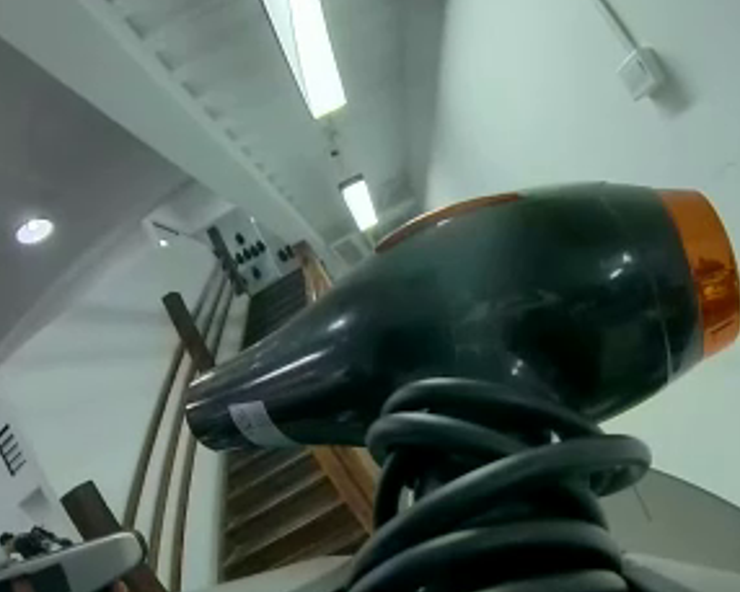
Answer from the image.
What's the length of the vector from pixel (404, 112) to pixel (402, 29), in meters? 0.912 m
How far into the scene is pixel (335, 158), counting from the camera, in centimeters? 316.3 cm
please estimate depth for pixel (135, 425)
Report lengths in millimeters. 2655 mm
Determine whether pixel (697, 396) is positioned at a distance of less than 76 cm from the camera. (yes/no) yes
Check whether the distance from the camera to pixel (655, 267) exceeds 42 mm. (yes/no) yes
